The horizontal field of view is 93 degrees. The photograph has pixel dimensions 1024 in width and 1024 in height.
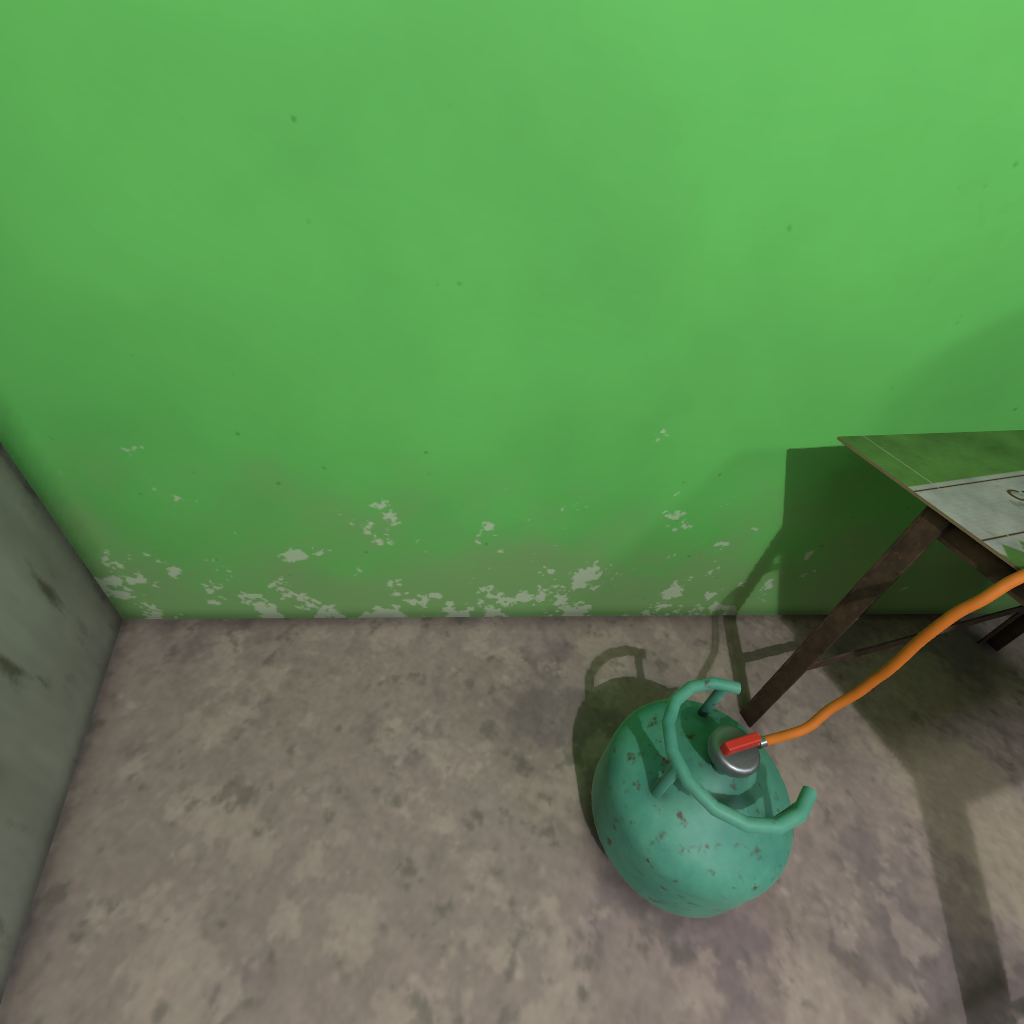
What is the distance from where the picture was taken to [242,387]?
2.151 feet

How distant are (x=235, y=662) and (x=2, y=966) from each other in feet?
1.415

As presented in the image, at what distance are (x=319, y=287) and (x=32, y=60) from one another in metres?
0.282

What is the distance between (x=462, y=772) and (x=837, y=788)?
0.672 m

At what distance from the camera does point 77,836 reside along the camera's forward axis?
2.265 feet

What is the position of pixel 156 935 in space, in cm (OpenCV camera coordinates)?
(-45.9, 54.7, 62.5)

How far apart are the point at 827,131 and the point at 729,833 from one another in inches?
31.93

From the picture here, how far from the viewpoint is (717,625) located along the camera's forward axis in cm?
111.2

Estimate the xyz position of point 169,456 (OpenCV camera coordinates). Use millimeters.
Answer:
(-507, -82, 716)

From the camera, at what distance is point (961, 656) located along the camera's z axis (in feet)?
3.703

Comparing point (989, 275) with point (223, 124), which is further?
point (989, 275)

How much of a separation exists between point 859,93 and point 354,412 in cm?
68.5

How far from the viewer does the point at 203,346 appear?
0.615m

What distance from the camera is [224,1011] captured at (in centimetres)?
58.3

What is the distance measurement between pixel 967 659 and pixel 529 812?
3.595 ft

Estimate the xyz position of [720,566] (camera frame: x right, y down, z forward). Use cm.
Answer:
(43.7, 11.4, 101.3)

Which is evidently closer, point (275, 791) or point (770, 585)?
point (275, 791)

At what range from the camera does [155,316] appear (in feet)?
1.921

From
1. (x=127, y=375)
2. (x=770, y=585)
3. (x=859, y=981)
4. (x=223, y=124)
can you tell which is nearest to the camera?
(x=223, y=124)

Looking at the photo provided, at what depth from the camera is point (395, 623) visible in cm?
101.5

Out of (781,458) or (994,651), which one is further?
(994,651)

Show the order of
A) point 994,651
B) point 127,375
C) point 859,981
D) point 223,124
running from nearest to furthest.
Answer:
point 223,124
point 127,375
point 859,981
point 994,651

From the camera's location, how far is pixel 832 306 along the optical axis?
65.6cm
